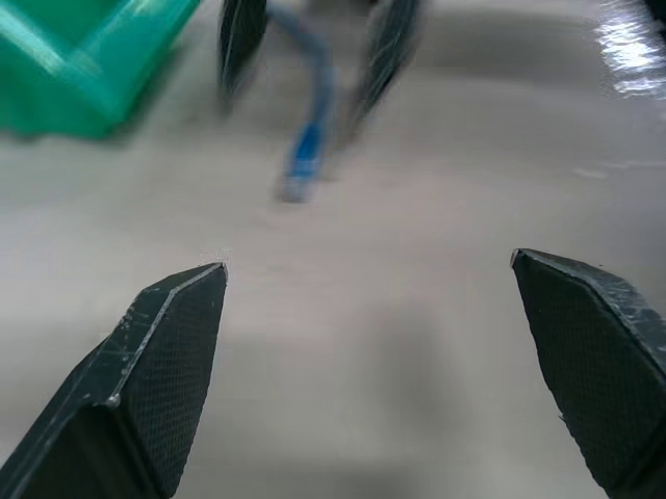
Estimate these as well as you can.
1. I want to know how far the point at [312, 132] is from the camera. (Unit: cm) Roughly is fine. Leave out the unit.
17
2. Determine the distance from the point at [312, 132] to the point at [93, 96]. (Unit: cm) Roughly is fine. Leave out the unit.
9
3. Does the point at [106, 136] sit beyond the 9 centimeters mark from the camera?
Yes.
4. Seen from the camera, which is farther off, the point at [581, 424] or the point at [293, 135]?
point at [293, 135]
5. How far from the point at [293, 135] is the point at [375, 429], in cm? Roughly is fine. Leave out the unit.
12
6. What's the depth of the point at [375, 429] in this frame, in cm? Roughly is fine. Leave out the unit.
10
7. Depth comparison between the point at [556, 388] and the point at [93, 96]: which is farther?
point at [93, 96]
